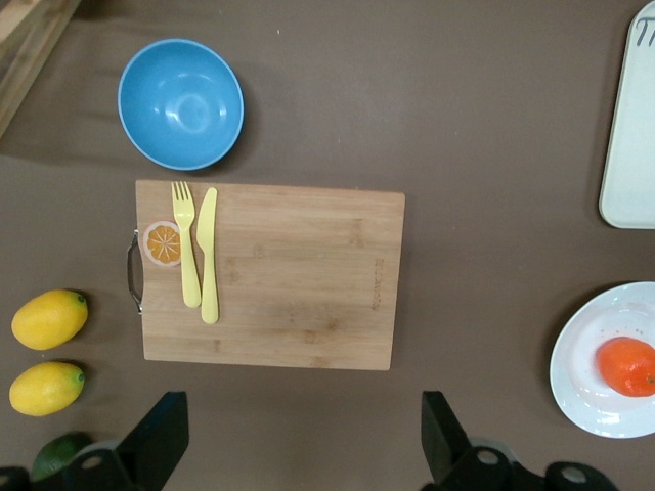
[request] I'm trying to figure out if the point at (96,426) or the point at (638,64) is closer to the camera. Which?
[reply] The point at (638,64), it seems.
[request] In three-dimensional space, how far apart are the point at (77,159) and the point at (392,117) (millimeters)?
[reply] Roughly 393 mm.
[request] camera to the point at (141,248) distance pls
In millimeters, please.
[reply] Depth: 498 mm.
[request] Depth of the point at (557,231) from the viewer (millimeters)?
[reply] Maybe 514 mm.
[request] Compute the depth of the point at (18,266) in camera coordinates. In millimeters, please.
[reply] Its depth is about 512 mm.
[request] How far is the point at (96,426) away from the point at (638,64) (millimeters)?
[reply] approx 851 mm
[request] How far from the camera would you say the point at (392,117) is (millimeters)?
[reply] About 483 mm from the camera.
[request] Can you tell if the point at (77,159) is more than 900 mm away from the camera? Answer yes or no.
[reply] no
